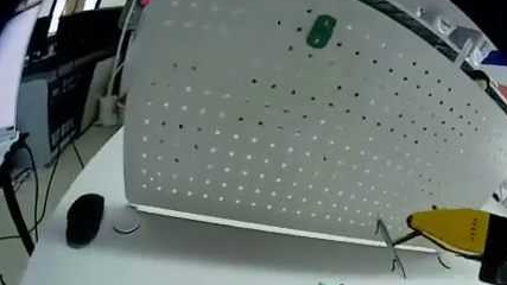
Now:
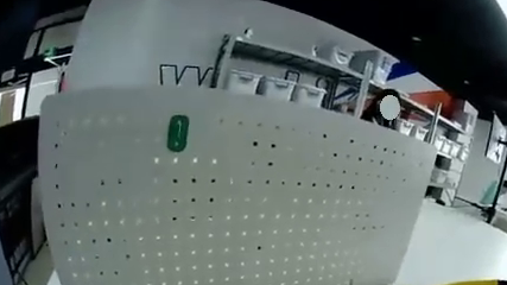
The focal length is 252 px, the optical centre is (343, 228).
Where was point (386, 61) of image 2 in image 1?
[485, 45]
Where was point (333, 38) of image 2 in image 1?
[439, 6]
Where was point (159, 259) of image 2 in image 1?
[229, 158]
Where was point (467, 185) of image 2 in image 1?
out of view
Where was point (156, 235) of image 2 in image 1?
[234, 133]
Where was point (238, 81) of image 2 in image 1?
hidden
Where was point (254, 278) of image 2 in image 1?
[316, 204]
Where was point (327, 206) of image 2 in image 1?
[409, 159]
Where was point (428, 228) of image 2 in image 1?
hidden
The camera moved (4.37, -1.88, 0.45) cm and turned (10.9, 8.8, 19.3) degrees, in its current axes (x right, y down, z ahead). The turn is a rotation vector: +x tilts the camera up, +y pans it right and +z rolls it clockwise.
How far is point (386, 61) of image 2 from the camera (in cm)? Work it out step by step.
In image 1: (485, 45)
Lens distortion: too large to triangulate
Depth by eye: about 255.6 cm
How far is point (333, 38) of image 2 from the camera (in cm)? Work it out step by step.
In image 1: (439, 6)
Lens distortion: too large to triangulate
Depth by eye: about 250.7 cm
